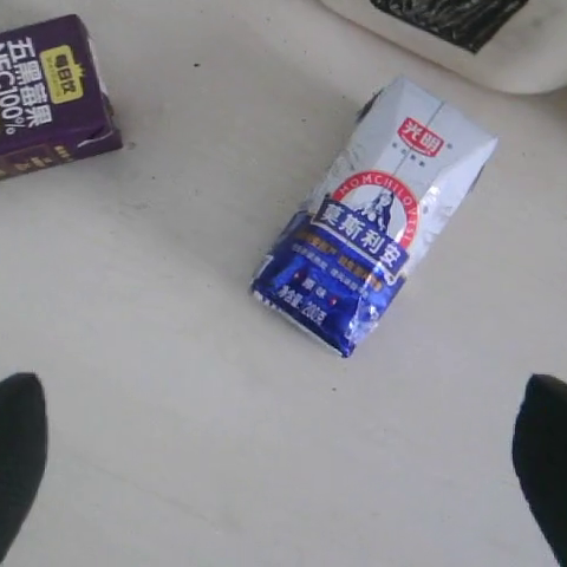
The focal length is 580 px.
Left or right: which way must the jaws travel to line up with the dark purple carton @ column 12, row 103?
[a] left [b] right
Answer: [a]
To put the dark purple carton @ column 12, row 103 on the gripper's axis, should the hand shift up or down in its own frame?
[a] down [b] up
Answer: [b]
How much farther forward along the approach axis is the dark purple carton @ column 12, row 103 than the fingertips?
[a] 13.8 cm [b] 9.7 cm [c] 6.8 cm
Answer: [a]
